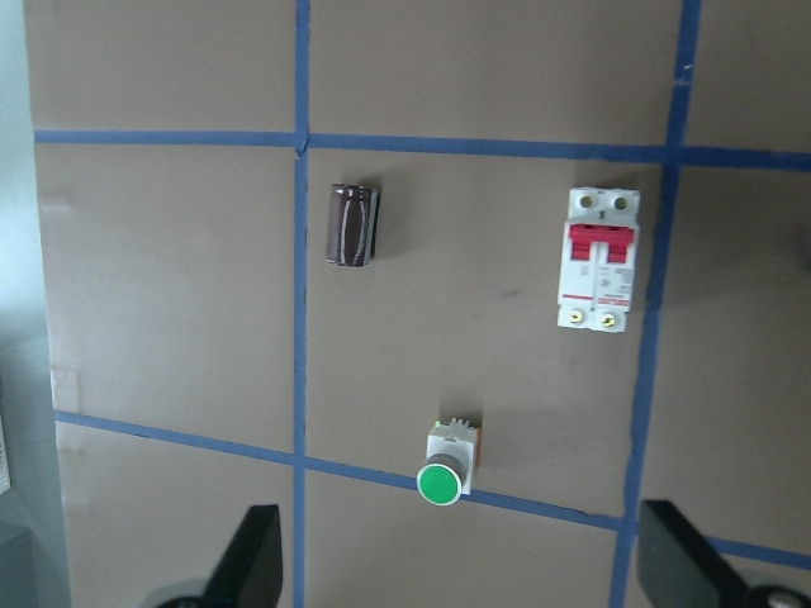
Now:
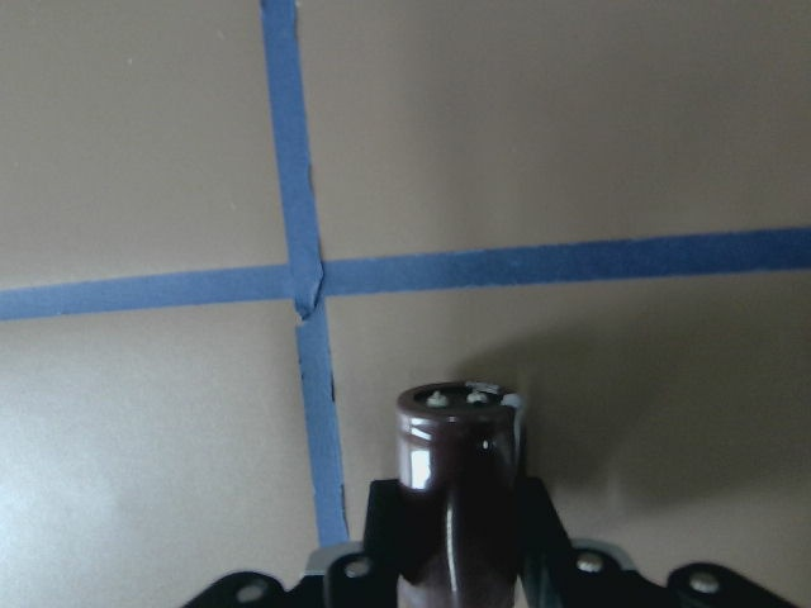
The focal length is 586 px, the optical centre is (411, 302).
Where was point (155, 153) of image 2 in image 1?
[245, 79]
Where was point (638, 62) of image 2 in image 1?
[429, 69]
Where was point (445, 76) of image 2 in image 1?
[362, 64]
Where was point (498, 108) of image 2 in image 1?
[380, 79]
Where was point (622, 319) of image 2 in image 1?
[415, 167]
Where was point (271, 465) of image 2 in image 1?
[278, 217]
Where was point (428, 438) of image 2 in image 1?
[341, 195]
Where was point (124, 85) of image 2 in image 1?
[236, 48]
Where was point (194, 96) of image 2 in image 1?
[265, 57]
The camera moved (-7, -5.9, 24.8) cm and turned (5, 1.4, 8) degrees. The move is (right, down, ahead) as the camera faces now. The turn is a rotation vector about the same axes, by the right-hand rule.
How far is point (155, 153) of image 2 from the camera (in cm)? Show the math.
Same point in image 1: (245, 79)
Lens distortion: small
Corrected for the turn = (245, 79) rotated by (-5, -1.4, -8) degrees = (209, 160)
Disparity in x = 209 - 155 = 54 px
Pixels from centre = 209 - 411 = -202 px
Depth = (focal length * move right - pixels from centre * move ahead) / disparity = (586 * (-7) - (-202) * 24.8) / 54 = (-4102 - (-5009.6)) / 54 = 907.6 / 54 = 16.8 cm
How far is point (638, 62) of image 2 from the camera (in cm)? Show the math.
Same point in image 1: (429, 69)
Lens distortion: small
Corrected for the turn = (429, 69) rotated by (-5, -1.4, -8) degrees = (386, 127)
Disparity in x = 386 - 638 = -252 px
Pixels from centre = 386 - 411 = -25 px
Depth = (focal length * move right - pixels from centre * move ahead) / disparity = (586 * (-7) - (-25) * 24.8) / (-252) = (-4102 - (-620)) / (-252) = -3482 / (-252) = 13.8 cm
